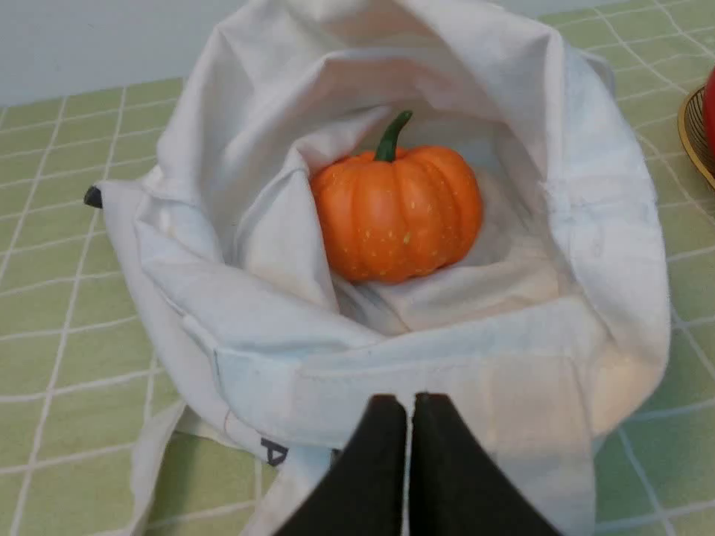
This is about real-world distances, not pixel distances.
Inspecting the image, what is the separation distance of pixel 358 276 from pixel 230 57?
0.11 m

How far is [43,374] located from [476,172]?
228 mm

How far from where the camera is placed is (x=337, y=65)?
0.978 feet

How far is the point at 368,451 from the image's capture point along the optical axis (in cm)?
9.3

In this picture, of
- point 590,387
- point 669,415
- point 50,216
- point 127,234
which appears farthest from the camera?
point 50,216

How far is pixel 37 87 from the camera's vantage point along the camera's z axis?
536 mm

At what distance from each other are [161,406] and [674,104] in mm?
358

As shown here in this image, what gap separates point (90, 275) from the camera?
375 mm

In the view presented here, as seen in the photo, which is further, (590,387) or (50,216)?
(50,216)

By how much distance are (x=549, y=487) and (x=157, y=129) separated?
0.39 meters

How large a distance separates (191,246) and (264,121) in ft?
0.24

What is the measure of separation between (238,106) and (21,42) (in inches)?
11.85

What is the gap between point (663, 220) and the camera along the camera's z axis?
0.35 m

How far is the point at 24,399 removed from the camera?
314 mm

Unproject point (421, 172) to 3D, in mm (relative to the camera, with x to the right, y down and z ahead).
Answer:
(28, -41, 286)

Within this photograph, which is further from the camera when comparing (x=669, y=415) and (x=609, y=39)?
(x=609, y=39)

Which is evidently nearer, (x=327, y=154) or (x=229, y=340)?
(x=229, y=340)

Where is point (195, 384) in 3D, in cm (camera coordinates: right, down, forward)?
(-6.4, 4.7, 27.2)

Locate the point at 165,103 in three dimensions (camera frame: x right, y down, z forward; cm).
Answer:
(-14.2, -12.2, 51.3)

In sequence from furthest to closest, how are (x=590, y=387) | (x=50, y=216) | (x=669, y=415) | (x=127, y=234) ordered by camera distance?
(x=50, y=216)
(x=127, y=234)
(x=669, y=415)
(x=590, y=387)

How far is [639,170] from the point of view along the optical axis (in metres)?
0.22

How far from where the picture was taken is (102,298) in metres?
0.36

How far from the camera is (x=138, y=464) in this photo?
0.28 m
